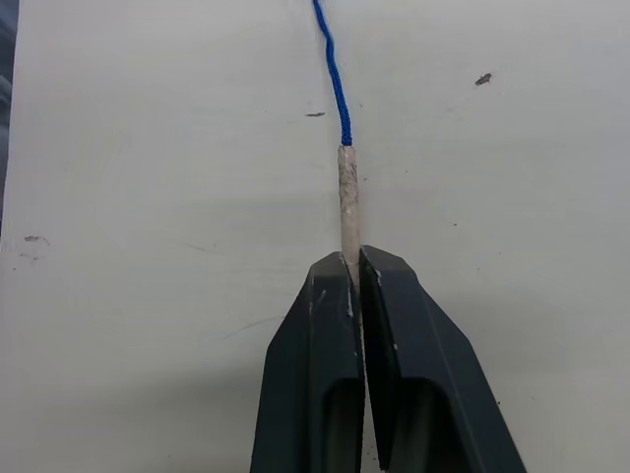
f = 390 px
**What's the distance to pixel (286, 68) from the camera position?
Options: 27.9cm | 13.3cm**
13.3cm

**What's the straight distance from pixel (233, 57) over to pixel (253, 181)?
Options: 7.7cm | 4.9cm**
4.9cm

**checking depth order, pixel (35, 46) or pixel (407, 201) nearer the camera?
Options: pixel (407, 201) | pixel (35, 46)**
pixel (407, 201)

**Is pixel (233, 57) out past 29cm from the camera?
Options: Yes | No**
No

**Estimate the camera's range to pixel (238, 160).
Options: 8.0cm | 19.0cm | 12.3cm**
12.3cm

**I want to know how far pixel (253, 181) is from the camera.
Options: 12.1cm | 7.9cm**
12.1cm

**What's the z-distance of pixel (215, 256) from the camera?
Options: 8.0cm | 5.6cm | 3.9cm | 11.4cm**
11.4cm

